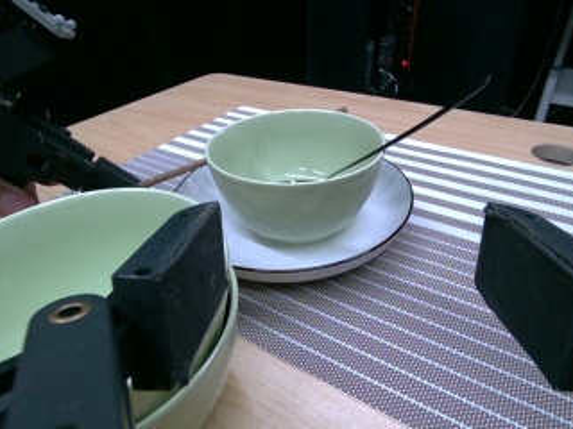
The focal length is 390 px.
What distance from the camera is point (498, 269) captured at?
90 millimetres

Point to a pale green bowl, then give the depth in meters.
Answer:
(294, 168), 0.324 meters

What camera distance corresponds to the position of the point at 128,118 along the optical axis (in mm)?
532

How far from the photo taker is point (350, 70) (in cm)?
152.6

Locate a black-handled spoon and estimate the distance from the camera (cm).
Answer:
[423, 124], 22.1 cm

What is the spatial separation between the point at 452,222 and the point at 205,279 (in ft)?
0.837

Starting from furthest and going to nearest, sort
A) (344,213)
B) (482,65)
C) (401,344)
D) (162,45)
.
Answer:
(482,65) > (162,45) > (344,213) > (401,344)

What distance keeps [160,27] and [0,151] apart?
3.873 feet

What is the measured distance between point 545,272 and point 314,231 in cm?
17.9

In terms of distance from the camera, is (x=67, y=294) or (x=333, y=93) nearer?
(x=67, y=294)

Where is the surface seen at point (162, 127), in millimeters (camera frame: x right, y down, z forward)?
(-154, -109, 500)

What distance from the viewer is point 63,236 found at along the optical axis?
0.656ft

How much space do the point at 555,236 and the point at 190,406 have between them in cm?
10.5

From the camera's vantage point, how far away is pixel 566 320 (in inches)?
2.65

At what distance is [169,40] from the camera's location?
50.20 inches

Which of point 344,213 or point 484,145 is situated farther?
point 484,145

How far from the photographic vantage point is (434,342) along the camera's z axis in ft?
0.687

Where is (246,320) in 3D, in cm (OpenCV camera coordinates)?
(-2.3, 6.4, 23.5)

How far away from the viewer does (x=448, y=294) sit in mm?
237
